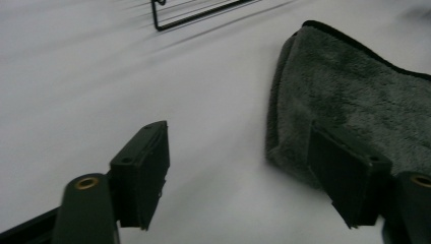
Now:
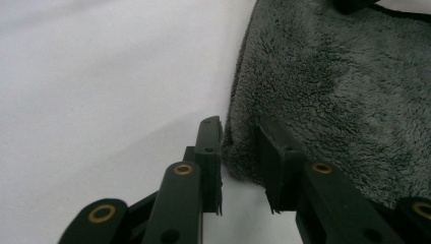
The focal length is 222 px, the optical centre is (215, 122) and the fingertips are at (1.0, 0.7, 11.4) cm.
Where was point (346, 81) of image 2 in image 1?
[355, 117]
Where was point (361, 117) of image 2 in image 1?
[371, 140]
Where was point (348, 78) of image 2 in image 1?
[356, 115]
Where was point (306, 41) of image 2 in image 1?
[324, 86]
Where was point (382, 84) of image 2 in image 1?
[385, 121]
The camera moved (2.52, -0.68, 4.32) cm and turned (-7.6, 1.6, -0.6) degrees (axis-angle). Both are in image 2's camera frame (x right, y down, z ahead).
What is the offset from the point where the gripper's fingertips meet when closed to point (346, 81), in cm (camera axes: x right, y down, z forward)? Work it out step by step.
Same point in image 1: (355, 117)
Lens distortion: small
With the camera's turn undone = (355, 117) rotated by (7.6, -1.6, 0.6) degrees = (348, 89)
Disparity in y = 89 - 81 = 8 px, too small to triangulate
Depth by eye ≈ 12.8 cm
Right of the camera = (x - centre x) · depth / focal length = (346 - 215) · 12.8 / 222 = 7.6 cm
Down from the camera = (y - centre y) · depth / focal length = (81 - 122) · 12.8 / 222 = -2.4 cm
From the fingertips = (right, down, depth) - fingertips = (7.6, -2.4, 12.8) - (1.0, 0.7, 11.4) = (6.6, -3.1, 1.4) cm
Would the fingertips close on that exact spot? no
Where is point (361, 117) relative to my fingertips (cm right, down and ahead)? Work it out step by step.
Same point in image 1: (371, 140)
Lens distortion: small
With the camera's turn undone = (371, 140) rotated by (7.6, -1.6, 0.6) degrees = (362, 112)
Disparity in y = 112 - 117 = -5 px, too small to triangulate
Depth by eye ≈ 11.6 cm
Right of the camera = (x - centre x) · depth / focal length = (361 - 215) · 11.6 / 222 = 7.6 cm
Down from the camera = (y - centre y) · depth / focal length = (117 - 122) · 11.6 / 222 = -0.3 cm
From the fingertips = (right, down, depth) - fingertips = (7.6, -0.3, 11.6) - (1.0, 0.7, 11.4) = (6.6, -1.0, 0.2) cm
Would the fingertips close on that exact spot? no
